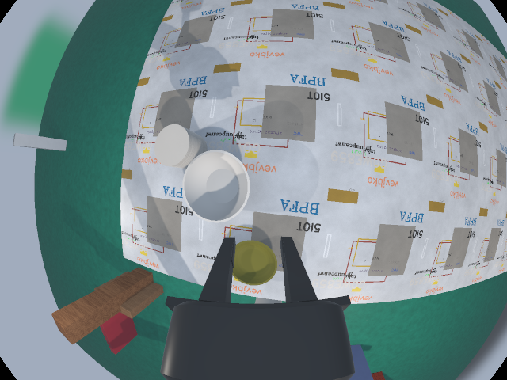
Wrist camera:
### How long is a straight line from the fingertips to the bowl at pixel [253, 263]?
About 0.172 metres.

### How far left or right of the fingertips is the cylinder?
0.107 metres left.

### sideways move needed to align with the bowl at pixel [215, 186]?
0.064 metres left.

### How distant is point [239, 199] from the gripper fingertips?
About 0.147 metres.

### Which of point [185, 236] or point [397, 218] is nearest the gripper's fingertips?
Point [185, 236].

